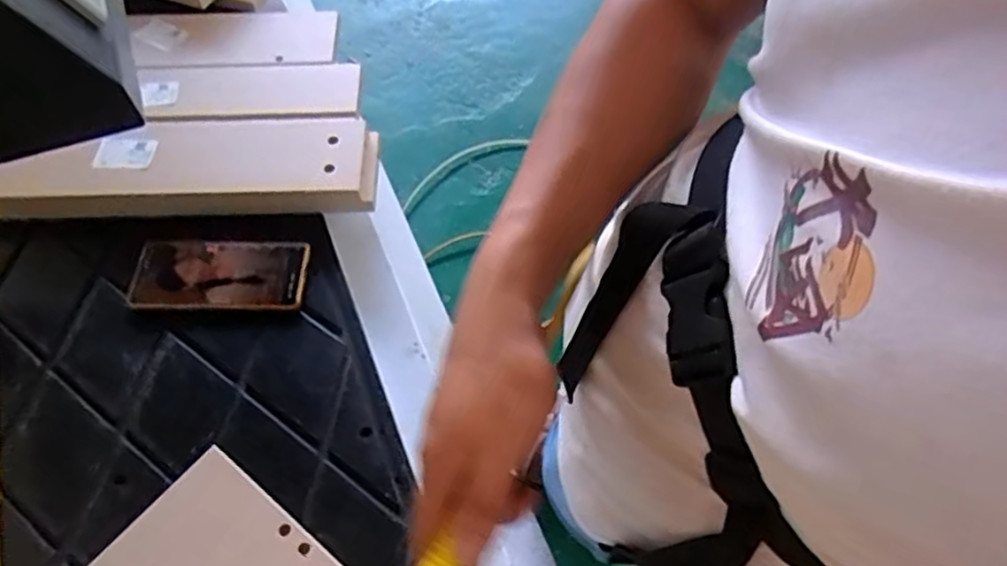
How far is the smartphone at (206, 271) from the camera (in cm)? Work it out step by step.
Opposite edges: (133, 275), (306, 277)
True span parallel to the image plane ≈ 17.0 cm
Apparent span = √((306 - 133)² + (277 - 275)²) = 173 px
Focal length ≈ 670 px
Depth = focal length × true span / apparent span = 670 × 17.0 / 173 = 65.8 cm
